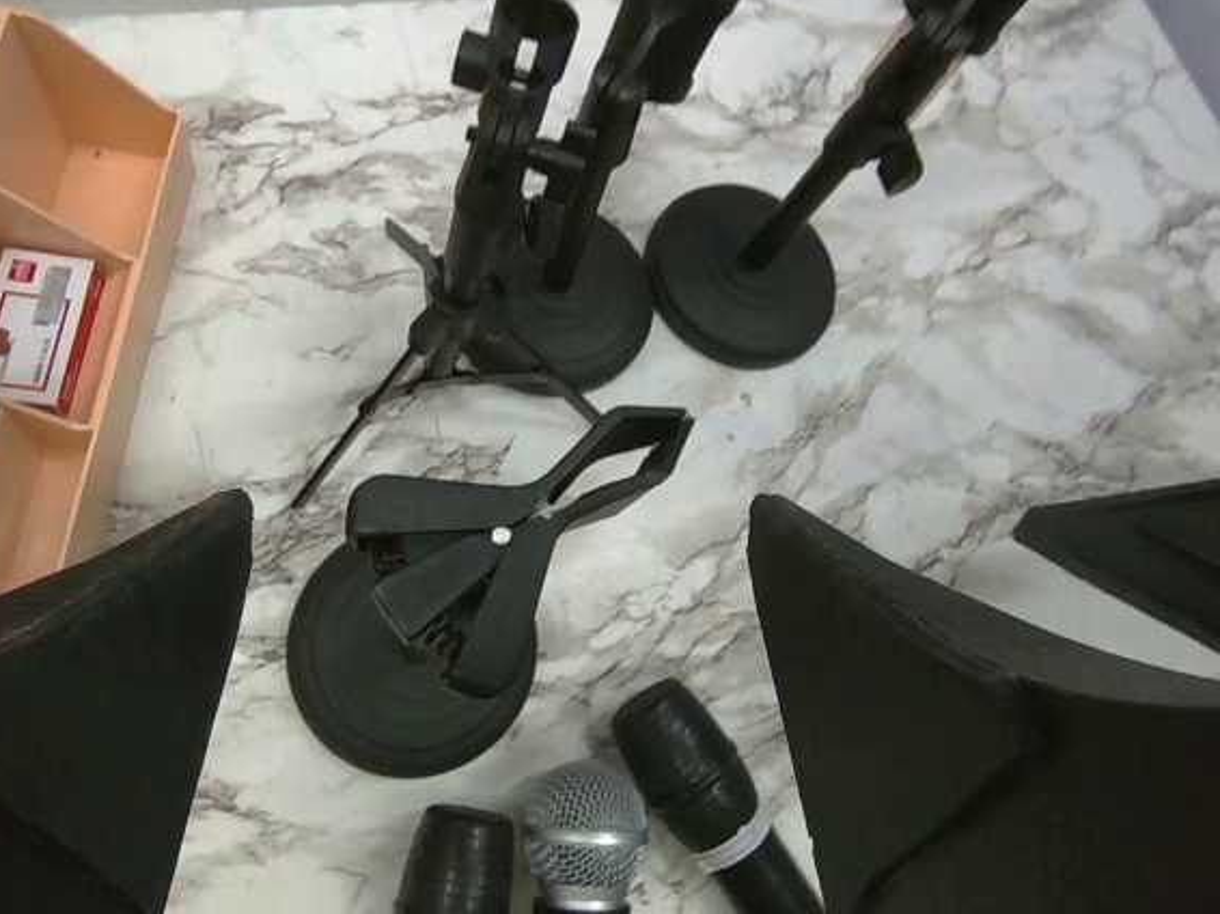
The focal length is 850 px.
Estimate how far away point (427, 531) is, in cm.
17.4
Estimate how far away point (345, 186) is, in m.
0.455
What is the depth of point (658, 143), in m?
0.509
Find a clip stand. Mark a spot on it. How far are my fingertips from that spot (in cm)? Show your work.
Where the fingertips would meet: at (499, 514), depth ≈ 14.9 cm
Clip stand: at (412, 624), depth ≈ 16.9 cm
Forward = object depth − fingertip depth = 16.9 − 14.9 = 2.0 cm
Right of the fingertips ≈ -1.8 cm
Down from the fingertips ≈ 2.5 cm
Straight-line distance = √(forward² + right² + down²) = √(2.0² + (-1.8)² + 2.5²) = 3.7 cm
